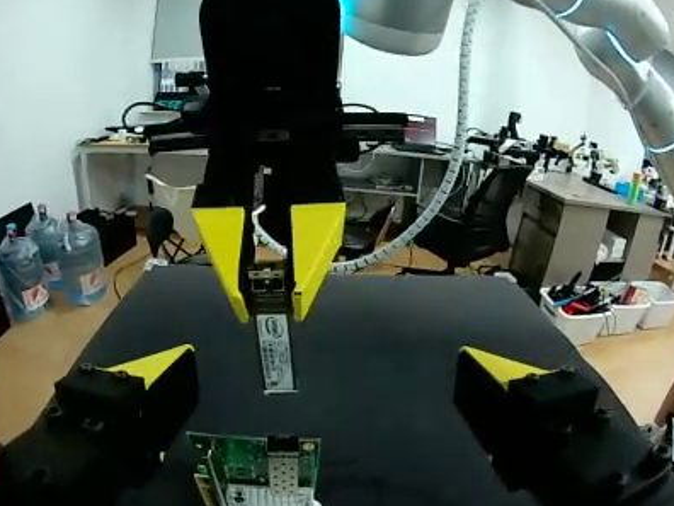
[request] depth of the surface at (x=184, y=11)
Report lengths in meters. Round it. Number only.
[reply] 2.4
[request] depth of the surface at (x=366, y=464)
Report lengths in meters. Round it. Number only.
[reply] 0.3
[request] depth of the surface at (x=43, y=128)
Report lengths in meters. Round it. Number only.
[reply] 1.7
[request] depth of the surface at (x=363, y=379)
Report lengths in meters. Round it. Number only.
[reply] 0.4
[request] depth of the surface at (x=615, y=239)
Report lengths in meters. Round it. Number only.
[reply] 1.7
